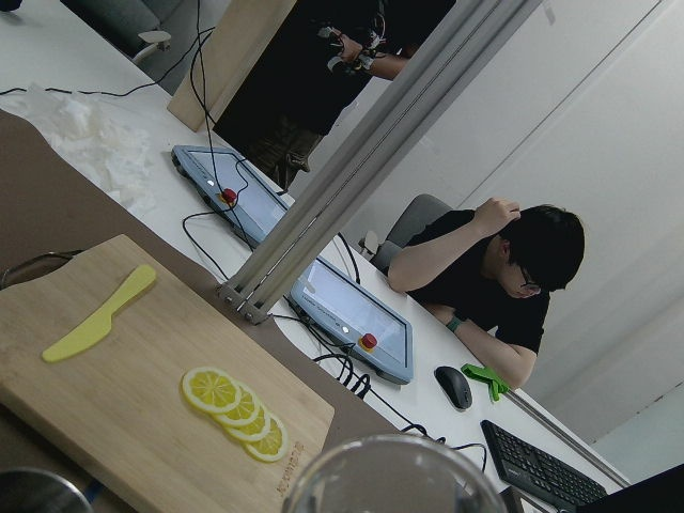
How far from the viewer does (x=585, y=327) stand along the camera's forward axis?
8.056ft

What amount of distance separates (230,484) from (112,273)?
0.248 m

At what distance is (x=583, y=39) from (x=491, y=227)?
4.691 feet

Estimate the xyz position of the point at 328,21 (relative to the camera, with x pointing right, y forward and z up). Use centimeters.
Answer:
(-3.8, 127.5, 60.1)

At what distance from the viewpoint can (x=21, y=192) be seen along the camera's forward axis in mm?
545

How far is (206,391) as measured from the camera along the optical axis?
477mm

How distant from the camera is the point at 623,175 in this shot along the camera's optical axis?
2286mm

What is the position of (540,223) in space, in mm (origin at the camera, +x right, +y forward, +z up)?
(471, 1183, 74)

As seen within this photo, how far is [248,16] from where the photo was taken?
1105 mm

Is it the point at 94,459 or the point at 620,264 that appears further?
the point at 620,264

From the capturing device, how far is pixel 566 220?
1.163 metres

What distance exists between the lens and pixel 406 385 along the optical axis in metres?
0.996

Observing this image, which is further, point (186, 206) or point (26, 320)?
point (186, 206)

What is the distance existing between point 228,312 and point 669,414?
200.6cm

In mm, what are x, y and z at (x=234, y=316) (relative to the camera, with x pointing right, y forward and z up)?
(-134, 610, -77)

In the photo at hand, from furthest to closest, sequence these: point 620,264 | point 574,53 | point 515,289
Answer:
point 620,264 > point 574,53 > point 515,289

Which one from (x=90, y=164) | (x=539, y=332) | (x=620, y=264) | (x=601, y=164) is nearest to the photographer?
(x=90, y=164)

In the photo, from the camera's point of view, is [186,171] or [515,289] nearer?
[186,171]

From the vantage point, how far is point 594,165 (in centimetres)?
229.1

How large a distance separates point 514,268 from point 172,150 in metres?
0.851

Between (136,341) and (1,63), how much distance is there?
0.725 meters

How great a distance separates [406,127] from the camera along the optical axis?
0.519 metres

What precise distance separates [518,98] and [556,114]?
0.604 feet
